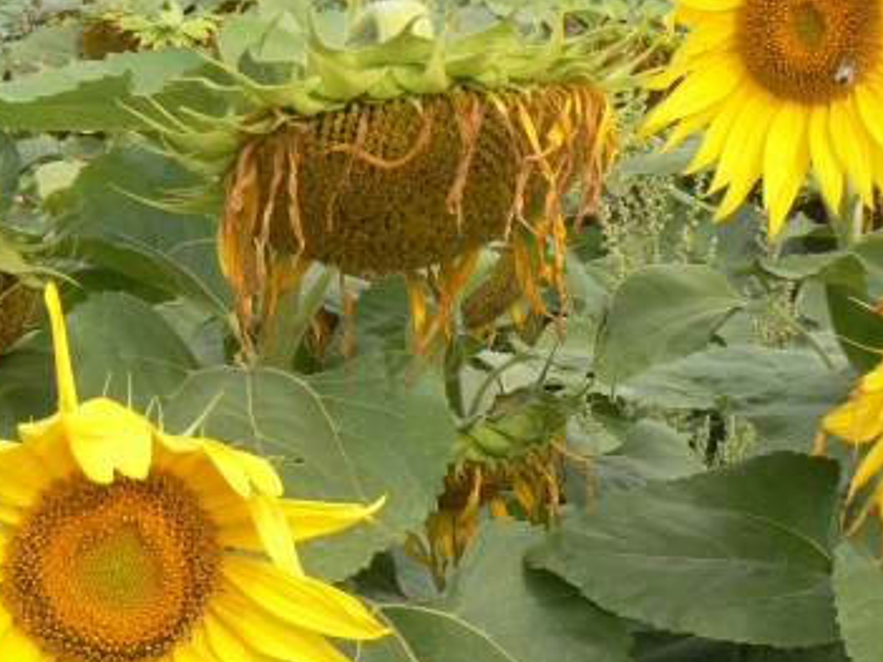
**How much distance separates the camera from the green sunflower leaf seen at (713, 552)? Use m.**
Approximately 1.31 meters.

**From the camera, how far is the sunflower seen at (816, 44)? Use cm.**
The sunflower seen at (816, 44) sits about 141 centimeters away.

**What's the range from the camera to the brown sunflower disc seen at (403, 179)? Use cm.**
The camera is 110 centimeters from the brown sunflower disc seen at (403, 179).

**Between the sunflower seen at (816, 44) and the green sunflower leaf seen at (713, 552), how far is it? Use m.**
Looks like 0.33 meters.

